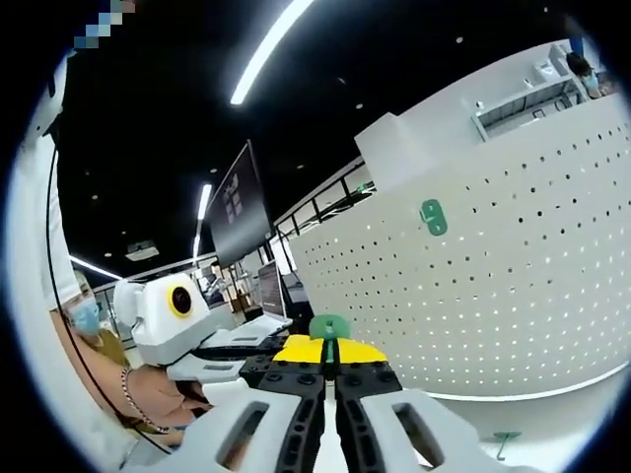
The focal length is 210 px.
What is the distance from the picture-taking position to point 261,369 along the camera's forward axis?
0.349 feet

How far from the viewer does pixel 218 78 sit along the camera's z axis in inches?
50.30

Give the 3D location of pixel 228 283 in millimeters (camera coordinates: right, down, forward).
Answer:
(-2221, 921, 4260)

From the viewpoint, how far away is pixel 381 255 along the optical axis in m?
0.303

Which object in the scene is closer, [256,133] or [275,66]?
[275,66]

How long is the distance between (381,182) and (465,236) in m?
2.755

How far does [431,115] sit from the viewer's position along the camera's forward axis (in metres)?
2.102

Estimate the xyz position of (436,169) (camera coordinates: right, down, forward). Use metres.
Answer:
(0.128, -0.085, 0.211)

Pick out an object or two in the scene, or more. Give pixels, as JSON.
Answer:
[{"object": "bead bracelet", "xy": [130, 402]}]

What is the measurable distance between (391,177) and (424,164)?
491 mm

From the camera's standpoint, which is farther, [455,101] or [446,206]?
[455,101]

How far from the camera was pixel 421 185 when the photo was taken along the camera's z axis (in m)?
0.231

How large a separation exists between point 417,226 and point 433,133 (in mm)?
2676

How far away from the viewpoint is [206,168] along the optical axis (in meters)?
2.525

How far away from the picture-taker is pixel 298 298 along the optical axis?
3136 mm

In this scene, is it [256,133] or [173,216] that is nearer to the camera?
[256,133]

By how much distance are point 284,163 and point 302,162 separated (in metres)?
0.324

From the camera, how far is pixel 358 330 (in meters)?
0.381
